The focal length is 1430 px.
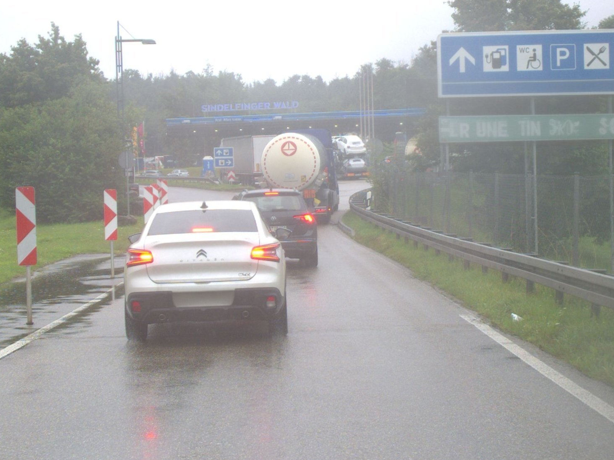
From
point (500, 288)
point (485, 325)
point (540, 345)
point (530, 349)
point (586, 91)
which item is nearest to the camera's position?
point (530, 349)

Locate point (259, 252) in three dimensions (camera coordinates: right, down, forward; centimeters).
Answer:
(-48, 23, 1449)

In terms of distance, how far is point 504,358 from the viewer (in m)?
13.3

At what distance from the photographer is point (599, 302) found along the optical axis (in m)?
14.6

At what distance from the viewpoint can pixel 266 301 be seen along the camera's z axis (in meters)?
14.5

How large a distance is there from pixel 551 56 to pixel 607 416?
24.9 m

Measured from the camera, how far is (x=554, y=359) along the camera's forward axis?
1319 cm

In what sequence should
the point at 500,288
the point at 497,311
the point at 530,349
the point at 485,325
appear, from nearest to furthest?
the point at 530,349
the point at 485,325
the point at 497,311
the point at 500,288

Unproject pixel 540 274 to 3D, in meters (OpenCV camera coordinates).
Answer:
(2.92, 0.55, 17.93)

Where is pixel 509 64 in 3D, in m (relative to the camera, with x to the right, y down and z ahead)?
(4.80, -3.90, 34.01)

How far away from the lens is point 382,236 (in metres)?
40.0

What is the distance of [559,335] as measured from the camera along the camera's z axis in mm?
15437

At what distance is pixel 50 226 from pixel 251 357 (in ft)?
16.0

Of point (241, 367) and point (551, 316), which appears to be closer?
point (241, 367)

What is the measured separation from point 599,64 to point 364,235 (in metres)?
10.9

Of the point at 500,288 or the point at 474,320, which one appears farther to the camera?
the point at 500,288

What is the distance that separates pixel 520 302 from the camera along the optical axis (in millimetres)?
18651

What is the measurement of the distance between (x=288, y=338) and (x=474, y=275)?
9.98 meters

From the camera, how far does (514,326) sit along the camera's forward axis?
54.3 ft

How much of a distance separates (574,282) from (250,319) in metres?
3.88

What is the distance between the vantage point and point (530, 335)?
1570 cm

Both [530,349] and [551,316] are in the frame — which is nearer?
[530,349]

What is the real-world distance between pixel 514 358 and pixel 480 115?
2120 cm
